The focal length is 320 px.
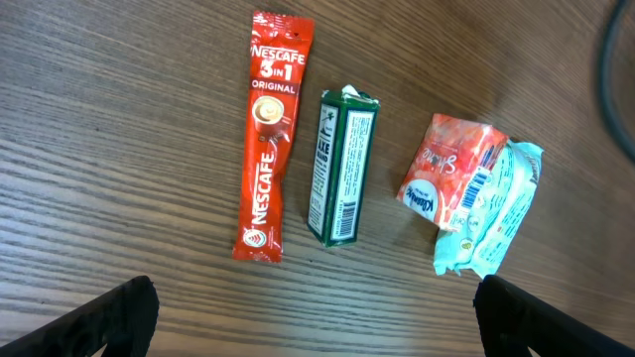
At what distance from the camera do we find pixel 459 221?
0.217 m

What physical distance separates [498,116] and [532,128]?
0.047m

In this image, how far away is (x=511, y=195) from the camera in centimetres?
25.5

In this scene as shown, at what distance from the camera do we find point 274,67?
182mm

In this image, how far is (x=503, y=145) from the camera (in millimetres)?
209

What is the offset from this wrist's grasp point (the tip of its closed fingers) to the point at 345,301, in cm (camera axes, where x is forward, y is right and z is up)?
(18.3, 2.5, -7.3)

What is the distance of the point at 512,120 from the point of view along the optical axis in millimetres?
278

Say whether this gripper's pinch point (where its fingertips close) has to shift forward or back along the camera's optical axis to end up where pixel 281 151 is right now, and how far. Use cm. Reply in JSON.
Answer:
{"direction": "forward", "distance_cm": 10.1}

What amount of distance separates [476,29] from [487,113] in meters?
0.068

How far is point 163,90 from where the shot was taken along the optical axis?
175mm

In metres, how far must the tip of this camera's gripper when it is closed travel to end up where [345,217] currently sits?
0.112

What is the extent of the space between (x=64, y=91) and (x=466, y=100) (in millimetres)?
261

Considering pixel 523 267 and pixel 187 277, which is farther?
pixel 523 267

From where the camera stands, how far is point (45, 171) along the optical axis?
167 mm

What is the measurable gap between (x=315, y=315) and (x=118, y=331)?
213 mm

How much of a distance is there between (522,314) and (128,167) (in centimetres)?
19.2

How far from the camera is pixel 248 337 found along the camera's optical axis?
0.830ft

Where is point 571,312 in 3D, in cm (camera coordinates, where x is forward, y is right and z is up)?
(44.3, 35.2, -18.6)

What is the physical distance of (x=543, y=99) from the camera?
283 millimetres

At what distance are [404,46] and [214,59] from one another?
0.408 ft

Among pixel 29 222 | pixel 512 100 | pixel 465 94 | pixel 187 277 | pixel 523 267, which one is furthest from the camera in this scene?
pixel 523 267

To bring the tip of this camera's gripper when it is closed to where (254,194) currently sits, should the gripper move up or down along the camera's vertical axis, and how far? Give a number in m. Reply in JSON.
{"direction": "up", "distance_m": 0.024}

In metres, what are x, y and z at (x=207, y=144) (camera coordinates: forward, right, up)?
(0.193, -0.066, 0.021)

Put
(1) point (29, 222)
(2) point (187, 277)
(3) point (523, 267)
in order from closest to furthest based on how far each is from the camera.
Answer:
1. (1) point (29, 222)
2. (2) point (187, 277)
3. (3) point (523, 267)

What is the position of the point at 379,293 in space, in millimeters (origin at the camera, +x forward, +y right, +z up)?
(290, 55, -103)

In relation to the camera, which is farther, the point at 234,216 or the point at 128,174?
the point at 234,216

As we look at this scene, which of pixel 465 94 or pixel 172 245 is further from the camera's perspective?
pixel 465 94
